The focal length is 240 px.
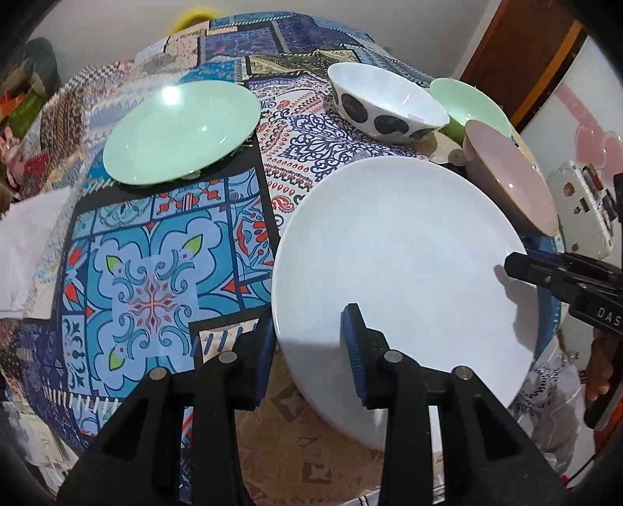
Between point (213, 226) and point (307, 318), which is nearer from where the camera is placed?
point (307, 318)

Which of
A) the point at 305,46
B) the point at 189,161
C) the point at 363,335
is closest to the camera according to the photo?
the point at 363,335

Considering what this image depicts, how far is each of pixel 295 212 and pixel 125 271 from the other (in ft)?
0.449

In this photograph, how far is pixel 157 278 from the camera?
0.471ft

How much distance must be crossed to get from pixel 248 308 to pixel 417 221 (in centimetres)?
12.9

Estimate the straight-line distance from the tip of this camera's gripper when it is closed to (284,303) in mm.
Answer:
26

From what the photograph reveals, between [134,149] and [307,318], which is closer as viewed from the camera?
[307,318]

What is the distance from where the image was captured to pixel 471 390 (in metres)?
0.054

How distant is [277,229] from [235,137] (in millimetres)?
109

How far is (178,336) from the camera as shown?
0.428 feet

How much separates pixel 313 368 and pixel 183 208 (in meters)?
0.149

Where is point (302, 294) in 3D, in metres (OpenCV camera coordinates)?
(-0.005, 0.021, 0.116)

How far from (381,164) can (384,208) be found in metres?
0.032

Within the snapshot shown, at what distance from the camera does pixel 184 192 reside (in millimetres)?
174

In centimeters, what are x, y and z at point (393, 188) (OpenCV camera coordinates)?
(5.7, -4.4, 15.7)

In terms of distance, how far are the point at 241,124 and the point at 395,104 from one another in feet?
0.633

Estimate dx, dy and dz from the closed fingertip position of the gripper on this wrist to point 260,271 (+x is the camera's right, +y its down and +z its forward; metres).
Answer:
(-0.033, -0.022, 0.021)

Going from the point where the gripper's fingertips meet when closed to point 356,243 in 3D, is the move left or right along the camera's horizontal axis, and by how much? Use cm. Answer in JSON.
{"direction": "right", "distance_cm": 2.6}

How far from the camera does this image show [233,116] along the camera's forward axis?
21.8 cm

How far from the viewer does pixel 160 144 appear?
0.195 metres

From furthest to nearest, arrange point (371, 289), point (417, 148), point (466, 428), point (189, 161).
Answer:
point (417, 148) > point (189, 161) > point (371, 289) > point (466, 428)

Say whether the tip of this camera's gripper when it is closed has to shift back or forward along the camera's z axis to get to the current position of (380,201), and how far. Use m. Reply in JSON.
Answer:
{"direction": "forward", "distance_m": 0.023}

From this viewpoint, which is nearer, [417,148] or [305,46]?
[417,148]

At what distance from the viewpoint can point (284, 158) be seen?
0.620ft

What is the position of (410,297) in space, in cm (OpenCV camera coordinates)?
(6.1, 2.8, 13.7)

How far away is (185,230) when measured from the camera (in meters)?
0.160

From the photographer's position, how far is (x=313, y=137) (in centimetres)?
19.6
